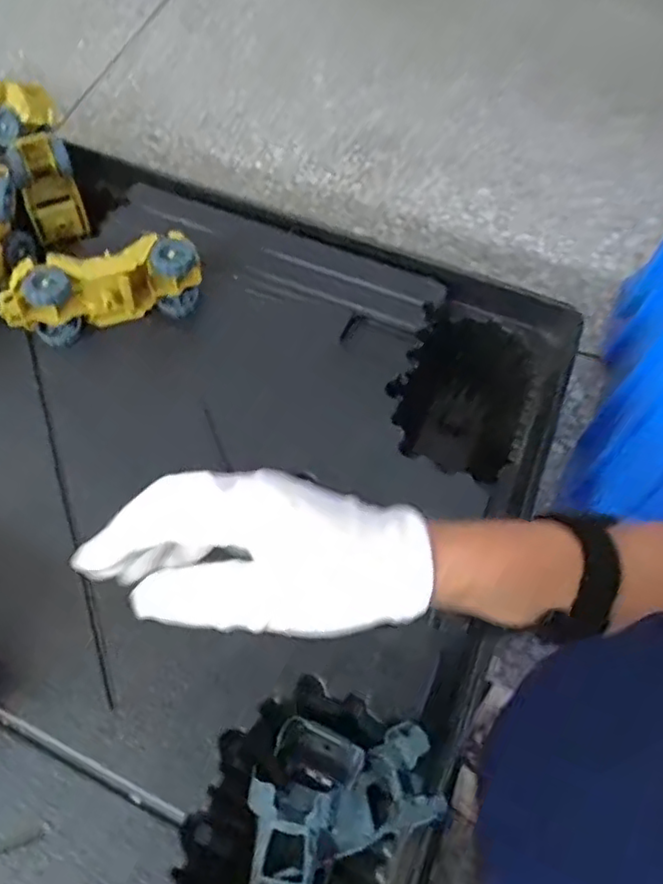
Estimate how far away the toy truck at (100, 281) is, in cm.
59.4
